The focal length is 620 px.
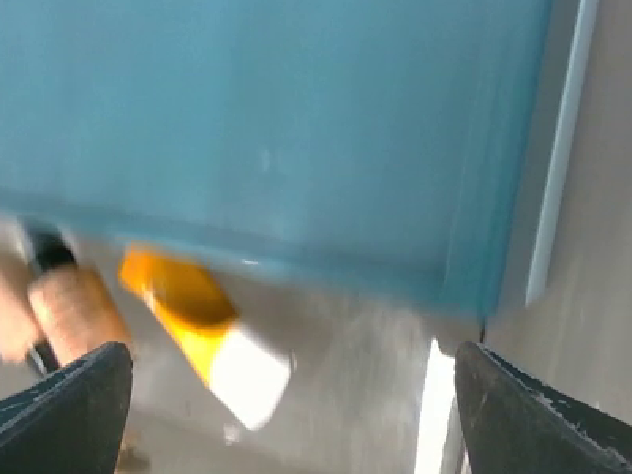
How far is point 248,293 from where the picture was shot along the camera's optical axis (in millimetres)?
303

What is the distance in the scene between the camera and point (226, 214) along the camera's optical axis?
0.21 m

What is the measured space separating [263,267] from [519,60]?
0.10m

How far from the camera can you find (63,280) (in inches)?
11.89

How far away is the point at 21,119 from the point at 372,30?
154 millimetres

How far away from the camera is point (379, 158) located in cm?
18.8

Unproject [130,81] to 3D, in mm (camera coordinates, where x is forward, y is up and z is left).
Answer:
(232, 58, 69)

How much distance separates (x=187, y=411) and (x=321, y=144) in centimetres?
17.7

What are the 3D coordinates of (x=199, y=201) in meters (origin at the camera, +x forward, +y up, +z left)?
(0.217, 0.012, 0.041)

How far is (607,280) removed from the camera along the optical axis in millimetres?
304

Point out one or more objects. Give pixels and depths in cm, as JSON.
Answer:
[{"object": "orange-white tube", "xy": [206, 335], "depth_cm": 25.9}]

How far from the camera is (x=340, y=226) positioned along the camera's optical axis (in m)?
0.19

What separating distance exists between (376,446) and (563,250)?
5.34 inches

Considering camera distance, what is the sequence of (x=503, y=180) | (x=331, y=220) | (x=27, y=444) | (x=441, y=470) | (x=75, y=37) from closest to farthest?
1. (x=27, y=444)
2. (x=503, y=180)
3. (x=331, y=220)
4. (x=75, y=37)
5. (x=441, y=470)

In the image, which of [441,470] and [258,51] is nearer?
[258,51]

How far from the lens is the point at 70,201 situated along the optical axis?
24.4 cm

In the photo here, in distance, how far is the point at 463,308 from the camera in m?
0.17
